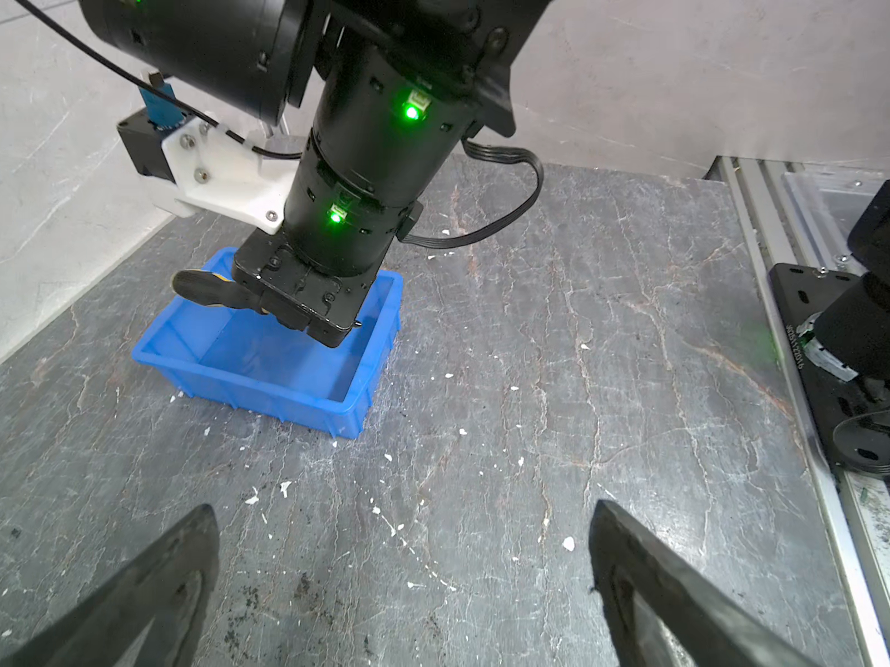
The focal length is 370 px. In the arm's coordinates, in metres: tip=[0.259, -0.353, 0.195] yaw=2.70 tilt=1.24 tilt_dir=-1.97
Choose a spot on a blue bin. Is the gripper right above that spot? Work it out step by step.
Blue bin: at (229, 355)
Going straight down, the gripper lands at: (440, 634)
Offset right in the picture ≈ -0.193 m
Offset up in the picture ≈ 0.207 m
Picture right, in the arm's axes = (cos(yaw), sin(yaw)) = (cos(2.70), sin(2.70)) = (-0.904, 0.427)
Picture up, in the arm's axes = (-sin(yaw), cos(yaw)) = (-0.427, -0.904)
Move = offset right × picture right + offset up × picture up = -0.193 × (-0.904, 0.427) + 0.207 × (-0.427, -0.904) = (0.086, -0.270) m
Target = tip + move = (0.259, -0.353) + (0.086, -0.270) = (0.345, -0.623) m
Length of the move = √(0.086² + (-0.270)²) = 0.283 m
Lined up (within 0.02 m)? 0.283 ≥ 0.02, so no
